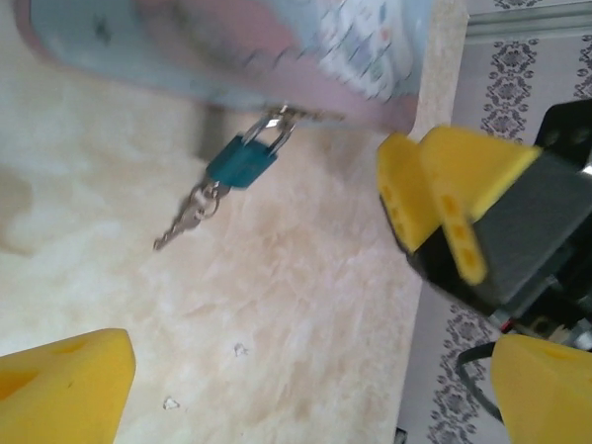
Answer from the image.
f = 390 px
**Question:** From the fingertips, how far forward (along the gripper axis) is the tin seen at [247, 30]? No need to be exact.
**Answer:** Approx. 4 cm.

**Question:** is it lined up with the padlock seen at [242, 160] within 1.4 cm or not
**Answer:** no

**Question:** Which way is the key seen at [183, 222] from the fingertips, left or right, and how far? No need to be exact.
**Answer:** That's 6 cm left.

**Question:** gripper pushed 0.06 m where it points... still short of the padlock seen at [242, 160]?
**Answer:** yes

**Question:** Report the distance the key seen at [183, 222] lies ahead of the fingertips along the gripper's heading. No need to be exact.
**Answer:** Approx. 9 cm.

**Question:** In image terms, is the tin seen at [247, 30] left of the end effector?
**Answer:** yes

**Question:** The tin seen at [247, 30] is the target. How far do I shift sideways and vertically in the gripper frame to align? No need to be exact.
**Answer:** Move 2 cm left and 7 cm up.

